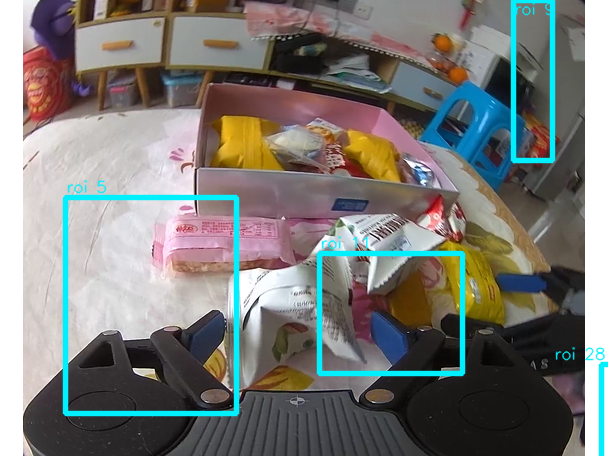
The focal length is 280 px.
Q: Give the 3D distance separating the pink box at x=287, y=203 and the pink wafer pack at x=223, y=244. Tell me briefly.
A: Approximately 6.7 cm.
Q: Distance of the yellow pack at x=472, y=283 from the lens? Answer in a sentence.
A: That's 20.2 cm.
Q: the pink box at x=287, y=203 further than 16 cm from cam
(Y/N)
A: Y.
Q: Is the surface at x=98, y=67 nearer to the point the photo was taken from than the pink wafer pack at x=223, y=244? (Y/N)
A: N.
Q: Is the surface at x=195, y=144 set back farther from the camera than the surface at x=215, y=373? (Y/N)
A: Y.
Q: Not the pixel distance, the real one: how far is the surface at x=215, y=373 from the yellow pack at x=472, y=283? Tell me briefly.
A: Close to 20.4 cm.
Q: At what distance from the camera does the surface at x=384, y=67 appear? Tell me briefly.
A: Maybe 106.6 cm.
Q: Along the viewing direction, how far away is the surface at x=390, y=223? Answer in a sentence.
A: The camera is 18.1 cm from the surface at x=390, y=223.
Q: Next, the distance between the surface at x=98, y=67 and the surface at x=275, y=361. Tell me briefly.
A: roughly 115.9 cm
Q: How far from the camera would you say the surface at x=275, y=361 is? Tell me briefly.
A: Close to 12.6 cm.
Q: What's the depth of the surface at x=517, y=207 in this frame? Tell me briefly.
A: Maybe 128.9 cm.
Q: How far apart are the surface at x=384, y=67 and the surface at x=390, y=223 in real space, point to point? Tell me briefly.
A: About 117.4 cm, straight-line.
